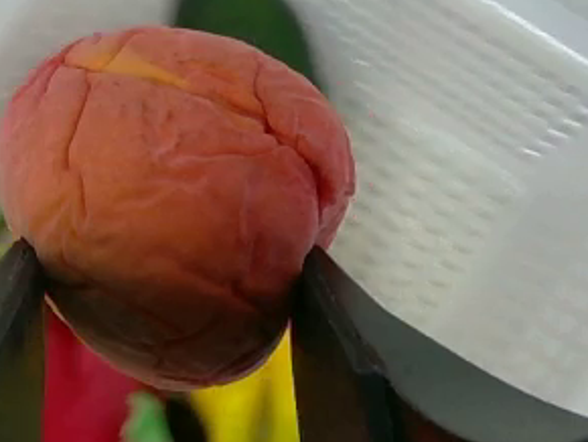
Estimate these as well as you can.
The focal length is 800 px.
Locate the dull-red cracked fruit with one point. column 175, row 195
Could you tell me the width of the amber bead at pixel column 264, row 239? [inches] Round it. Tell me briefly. I can't spot any amber bead.
